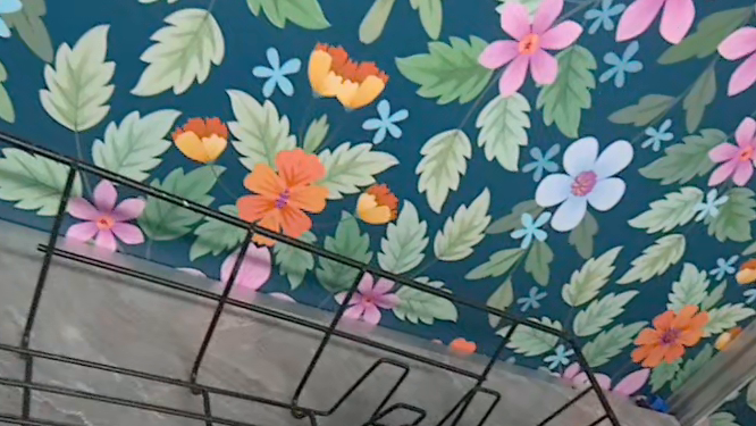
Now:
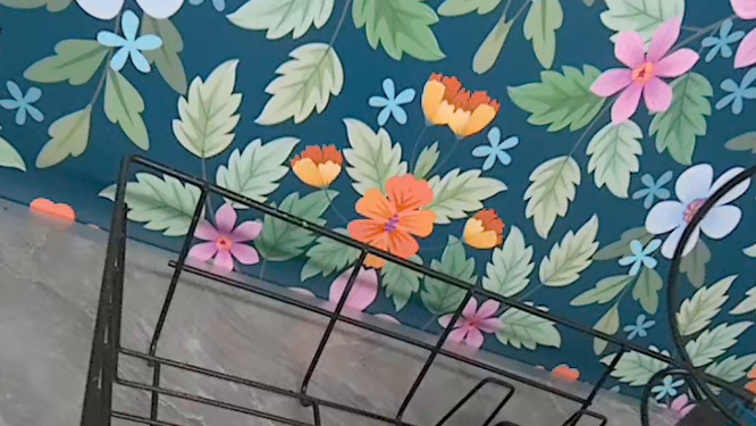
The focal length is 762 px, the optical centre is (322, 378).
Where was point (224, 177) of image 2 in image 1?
[100, 153]
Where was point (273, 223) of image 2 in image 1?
[155, 202]
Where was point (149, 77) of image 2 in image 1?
[9, 43]
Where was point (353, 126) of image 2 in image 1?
[237, 98]
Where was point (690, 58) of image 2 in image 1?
[574, 30]
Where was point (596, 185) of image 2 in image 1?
[486, 159]
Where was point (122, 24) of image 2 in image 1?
out of view
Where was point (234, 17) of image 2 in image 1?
out of view
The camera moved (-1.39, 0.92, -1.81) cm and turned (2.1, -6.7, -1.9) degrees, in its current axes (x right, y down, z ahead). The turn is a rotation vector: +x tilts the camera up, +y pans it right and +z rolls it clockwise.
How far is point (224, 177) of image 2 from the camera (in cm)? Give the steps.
In image 1: (100, 153)
Lens distortion: small, but non-square pixels can throw off triangulation
Estimated depth ≈ 58.4 cm
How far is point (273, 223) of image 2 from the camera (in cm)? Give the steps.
In image 1: (155, 202)
Lens distortion: small, but non-square pixels can throw off triangulation
Estimated depth ≈ 61.5 cm
